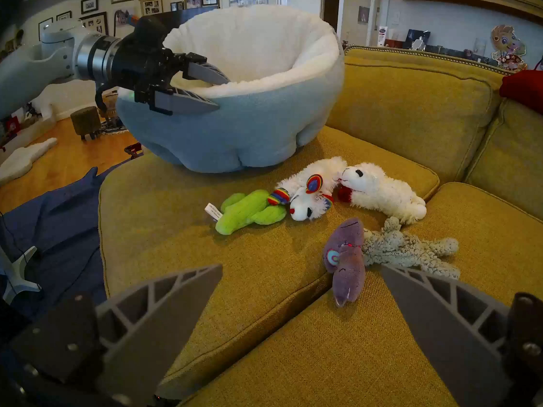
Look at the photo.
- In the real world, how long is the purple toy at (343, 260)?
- 100 millimeters.
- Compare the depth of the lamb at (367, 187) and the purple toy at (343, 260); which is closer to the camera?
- The purple toy.
